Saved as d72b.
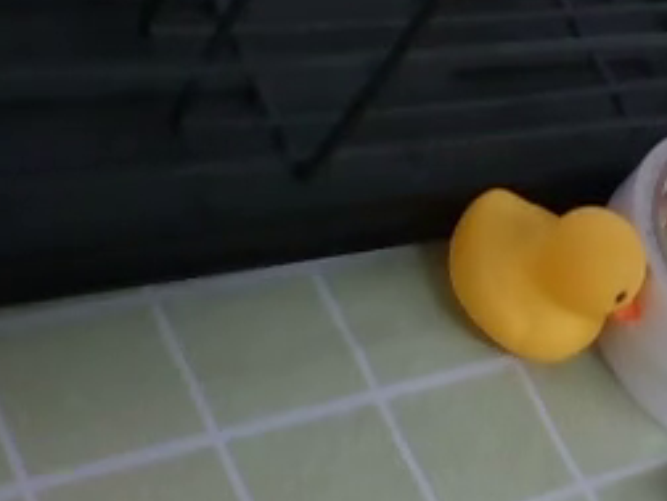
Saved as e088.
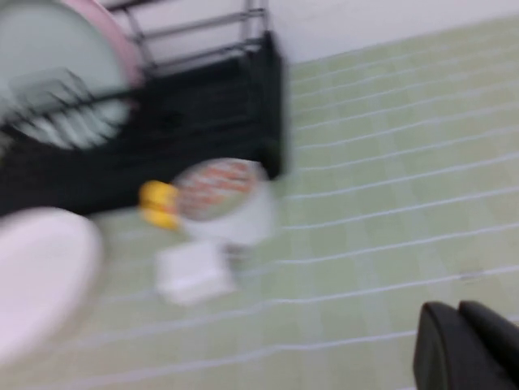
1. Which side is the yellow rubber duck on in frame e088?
left
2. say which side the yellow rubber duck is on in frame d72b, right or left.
right
